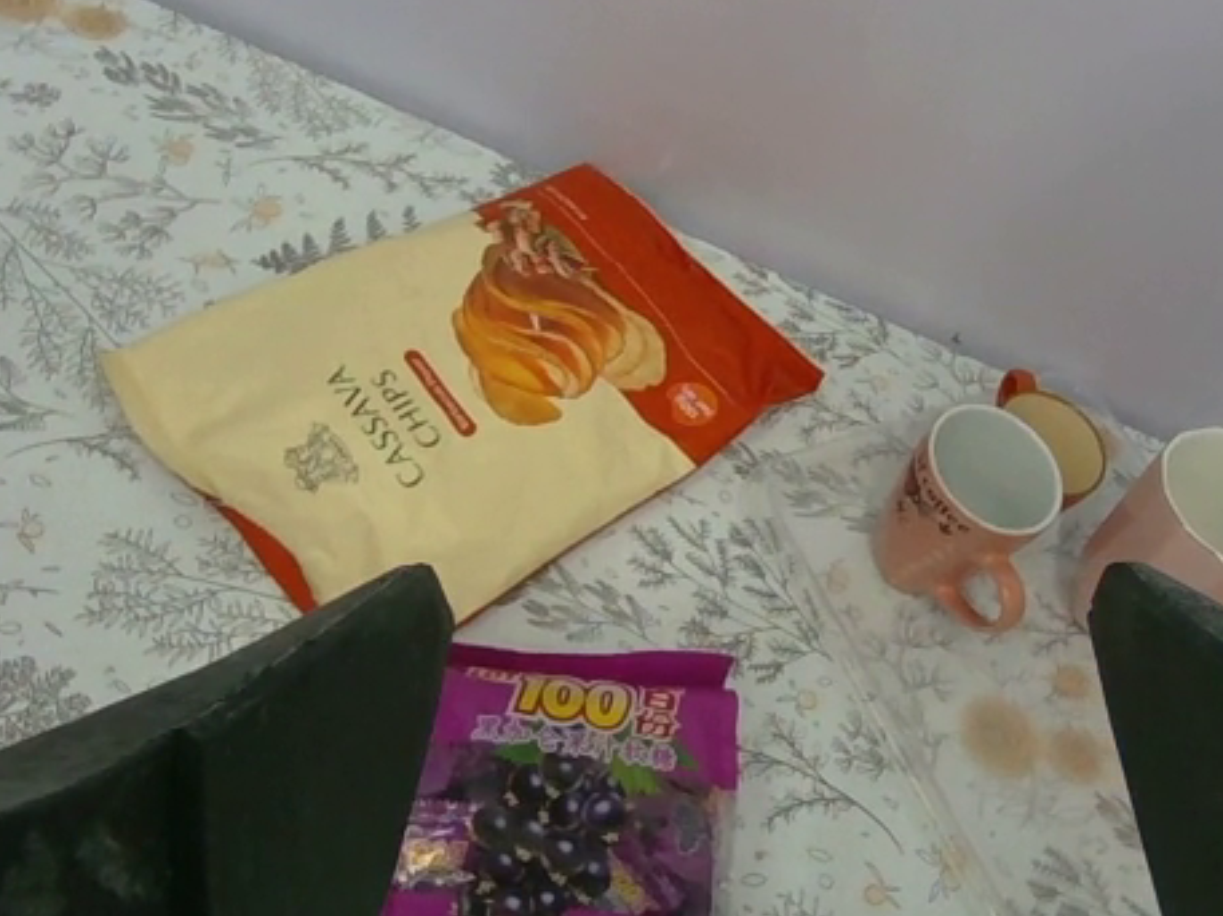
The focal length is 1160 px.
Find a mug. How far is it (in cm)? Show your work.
Pixel: (964, 467)
Endpoints: (935, 596), (1023, 421)
Apparent size = sqrt((1023 - 935)**2 + (596 - 421)**2) = 196 px
Actual size ~ 9.3 cm
Distance = focal length * actual size / apparent size = 1160 * 9.3 / 196 = 55.0 cm
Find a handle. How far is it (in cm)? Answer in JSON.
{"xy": [994, 566], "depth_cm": 51.7}
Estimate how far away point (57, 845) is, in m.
0.07
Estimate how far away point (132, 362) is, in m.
0.51
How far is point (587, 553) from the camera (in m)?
0.54
